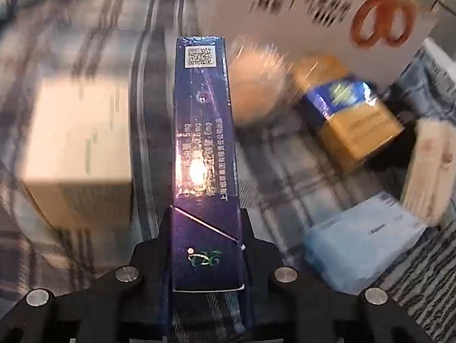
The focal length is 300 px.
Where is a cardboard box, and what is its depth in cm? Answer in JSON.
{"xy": [77, 177], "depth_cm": 10.1}
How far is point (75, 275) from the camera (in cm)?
11.5
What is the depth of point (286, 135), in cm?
20.4
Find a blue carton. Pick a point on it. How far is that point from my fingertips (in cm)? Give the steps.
Where the fingertips would meet: at (205, 218), depth ≈ 13.1 cm
Blue carton: at (206, 247), depth ≈ 9.0 cm
Ahead = object depth − fingertip depth = 9.0 − 13.1 = -4.1 cm
Right of the fingertips ≈ 0.1 cm
Down from the fingertips ≈ -0.1 cm
Total distance = √(ahead² + right² + down²) = √((-4.1)² + 0.1² + (-0.1)²) = 4.1 cm
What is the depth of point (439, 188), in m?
0.17
